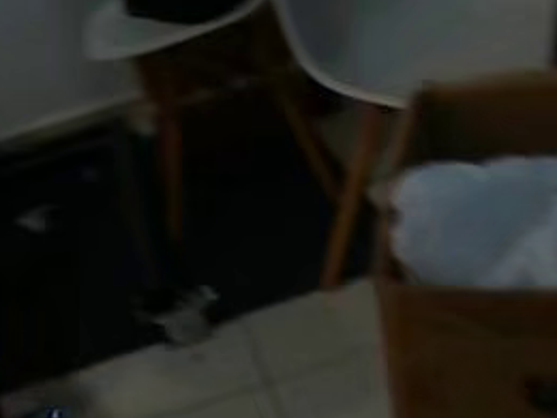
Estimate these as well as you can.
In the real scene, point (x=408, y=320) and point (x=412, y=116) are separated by 249 mm, point to point.
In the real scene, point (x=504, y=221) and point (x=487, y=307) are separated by 68 mm, point to point.
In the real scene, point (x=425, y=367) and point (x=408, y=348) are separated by 20 mm, point to point.
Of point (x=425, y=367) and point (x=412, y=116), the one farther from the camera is point (x=412, y=116).
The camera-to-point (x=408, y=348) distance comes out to 594 mm.
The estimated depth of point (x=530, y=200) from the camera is 600 mm.
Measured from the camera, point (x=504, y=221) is 593 mm away.
